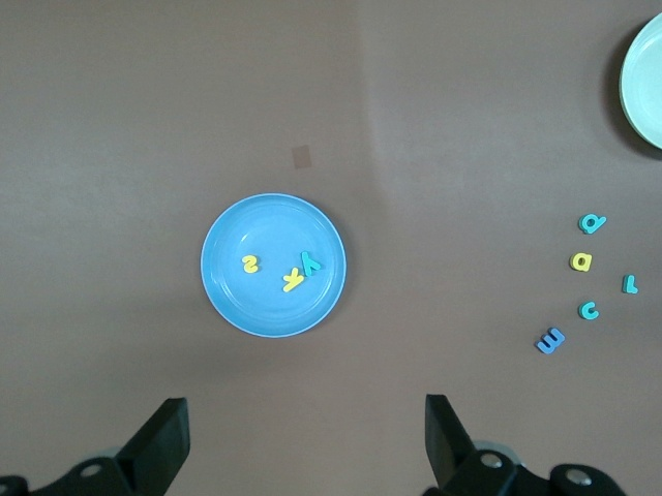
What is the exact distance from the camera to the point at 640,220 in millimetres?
561

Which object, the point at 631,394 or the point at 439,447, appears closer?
the point at 439,447

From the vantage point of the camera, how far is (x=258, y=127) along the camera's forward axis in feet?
1.81

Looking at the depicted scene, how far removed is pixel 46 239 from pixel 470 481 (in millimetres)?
650

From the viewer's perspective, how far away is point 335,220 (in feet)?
1.85

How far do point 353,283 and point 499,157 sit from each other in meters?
0.27

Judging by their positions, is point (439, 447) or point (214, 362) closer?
point (439, 447)

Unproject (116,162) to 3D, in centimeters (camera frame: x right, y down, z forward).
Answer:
(-30.4, -12.6, 55.6)

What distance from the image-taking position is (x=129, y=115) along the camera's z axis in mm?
550

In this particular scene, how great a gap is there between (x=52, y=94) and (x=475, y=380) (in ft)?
2.36

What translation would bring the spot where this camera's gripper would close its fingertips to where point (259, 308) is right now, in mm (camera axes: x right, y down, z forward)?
(-96, 17, 403)

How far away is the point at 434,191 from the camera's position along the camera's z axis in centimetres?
55.9

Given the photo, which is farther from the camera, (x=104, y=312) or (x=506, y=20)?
(x=104, y=312)

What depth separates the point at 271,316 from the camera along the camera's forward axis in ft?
1.86

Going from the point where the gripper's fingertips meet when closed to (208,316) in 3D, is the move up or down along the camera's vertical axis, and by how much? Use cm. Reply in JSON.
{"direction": "down", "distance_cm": 3.0}

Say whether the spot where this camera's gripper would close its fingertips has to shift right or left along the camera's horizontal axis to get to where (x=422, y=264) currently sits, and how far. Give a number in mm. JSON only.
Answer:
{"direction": "right", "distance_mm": 135}

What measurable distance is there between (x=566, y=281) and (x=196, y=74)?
0.59 m

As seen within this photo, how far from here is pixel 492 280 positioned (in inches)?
22.41

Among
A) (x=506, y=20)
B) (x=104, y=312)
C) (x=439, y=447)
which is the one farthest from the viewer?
(x=104, y=312)

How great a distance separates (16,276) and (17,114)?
0.23 metres

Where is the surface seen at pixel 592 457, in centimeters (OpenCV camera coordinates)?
(38.4, 30.5, 59.2)

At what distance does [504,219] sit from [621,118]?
0.21 meters

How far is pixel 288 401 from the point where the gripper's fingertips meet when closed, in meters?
0.45

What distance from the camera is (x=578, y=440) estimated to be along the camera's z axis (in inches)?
23.21

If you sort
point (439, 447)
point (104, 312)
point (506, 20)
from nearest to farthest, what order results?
point (439, 447)
point (506, 20)
point (104, 312)

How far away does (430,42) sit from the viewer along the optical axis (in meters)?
0.54

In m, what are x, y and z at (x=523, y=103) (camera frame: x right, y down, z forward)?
(0.261, -0.205, 0.547)
